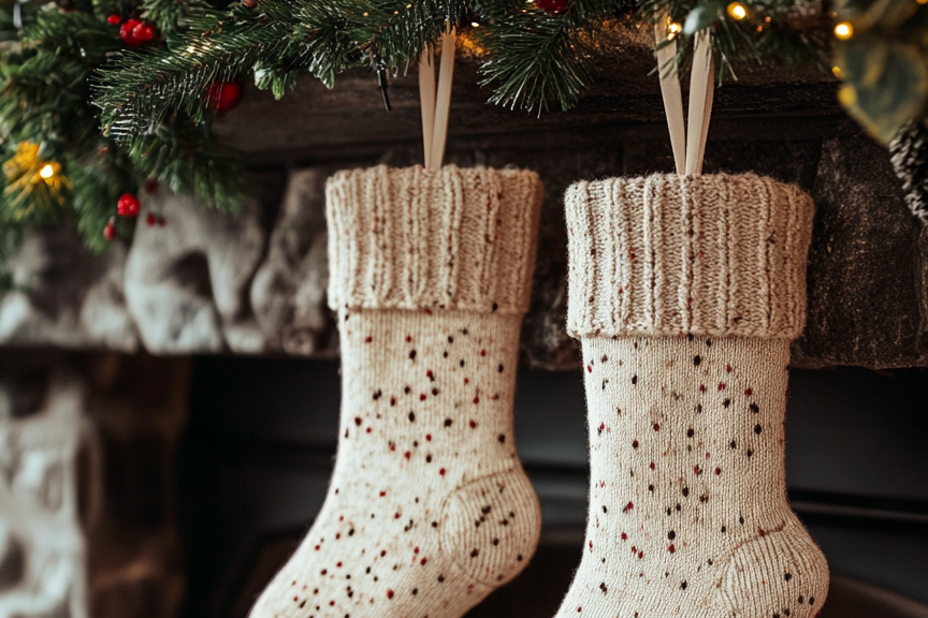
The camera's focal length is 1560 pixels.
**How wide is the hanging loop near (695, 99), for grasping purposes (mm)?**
That'd be about 33 mm.

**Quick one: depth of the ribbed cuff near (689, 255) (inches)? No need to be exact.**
The ribbed cuff near (689, 255) sits about 39 in away.

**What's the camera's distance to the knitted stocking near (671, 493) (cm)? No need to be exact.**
I'd say 102 cm.

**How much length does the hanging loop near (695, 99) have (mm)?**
It's 97 mm long.

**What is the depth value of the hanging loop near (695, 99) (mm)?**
Close to 966 mm.

